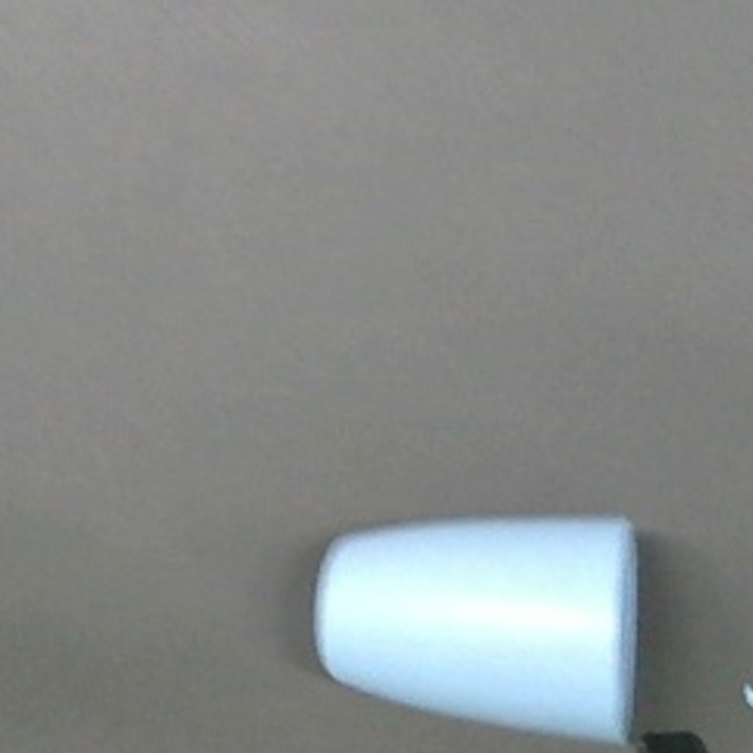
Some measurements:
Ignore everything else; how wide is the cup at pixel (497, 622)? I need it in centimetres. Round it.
Something like 7 centimetres.
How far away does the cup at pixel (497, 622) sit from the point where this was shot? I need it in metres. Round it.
Around 0.41 metres.
